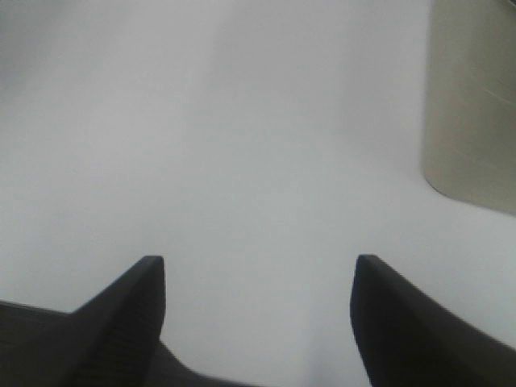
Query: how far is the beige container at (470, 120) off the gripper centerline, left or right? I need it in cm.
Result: right 15.7
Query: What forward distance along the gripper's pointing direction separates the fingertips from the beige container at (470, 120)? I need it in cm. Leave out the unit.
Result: 18.5
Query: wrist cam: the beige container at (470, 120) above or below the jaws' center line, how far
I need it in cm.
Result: up 0.7
